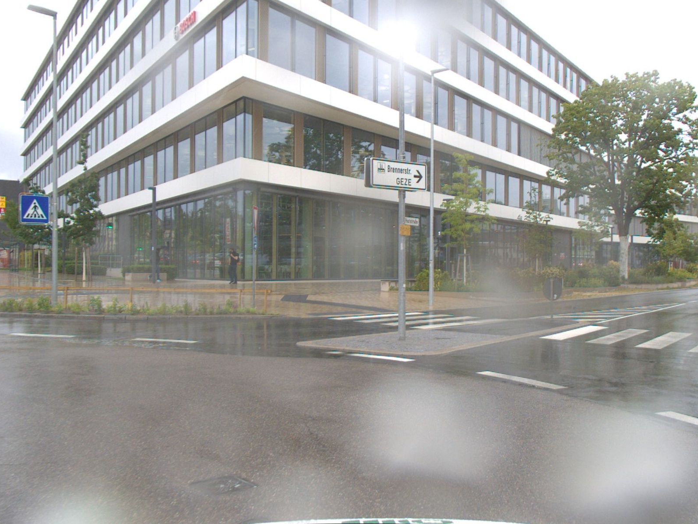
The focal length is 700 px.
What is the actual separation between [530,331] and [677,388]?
7.21m

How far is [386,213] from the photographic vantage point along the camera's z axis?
48821 mm

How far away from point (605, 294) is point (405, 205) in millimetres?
18881

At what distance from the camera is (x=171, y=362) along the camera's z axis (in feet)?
35.4

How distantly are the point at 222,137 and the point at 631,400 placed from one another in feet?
114

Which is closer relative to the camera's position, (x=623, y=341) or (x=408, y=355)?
(x=408, y=355)

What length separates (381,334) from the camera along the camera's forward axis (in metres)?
15.1

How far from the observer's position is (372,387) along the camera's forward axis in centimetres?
866

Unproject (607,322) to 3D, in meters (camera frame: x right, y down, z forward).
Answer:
(7.15, 1.58, 19.38)

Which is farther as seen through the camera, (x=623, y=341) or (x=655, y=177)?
(x=655, y=177)

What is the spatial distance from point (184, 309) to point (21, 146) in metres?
6.28

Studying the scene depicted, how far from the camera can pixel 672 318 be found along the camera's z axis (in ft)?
36.7

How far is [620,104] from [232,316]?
3596 cm

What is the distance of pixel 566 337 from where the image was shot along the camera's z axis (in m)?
15.4

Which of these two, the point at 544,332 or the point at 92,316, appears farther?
the point at 92,316

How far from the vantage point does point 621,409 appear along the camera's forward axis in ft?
24.9

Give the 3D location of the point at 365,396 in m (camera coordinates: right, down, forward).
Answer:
(0.19, 1.47, 8.07)

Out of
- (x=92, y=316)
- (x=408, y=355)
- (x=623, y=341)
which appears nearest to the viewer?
(x=408, y=355)

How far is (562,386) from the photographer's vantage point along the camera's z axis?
8934 mm

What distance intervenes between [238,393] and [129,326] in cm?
1097

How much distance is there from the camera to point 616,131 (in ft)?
143

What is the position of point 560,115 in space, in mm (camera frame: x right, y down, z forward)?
(15170, -10021, 50169)

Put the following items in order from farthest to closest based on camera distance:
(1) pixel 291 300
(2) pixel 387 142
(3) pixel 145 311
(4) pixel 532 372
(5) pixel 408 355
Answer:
1. (2) pixel 387 142
2. (1) pixel 291 300
3. (3) pixel 145 311
4. (5) pixel 408 355
5. (4) pixel 532 372
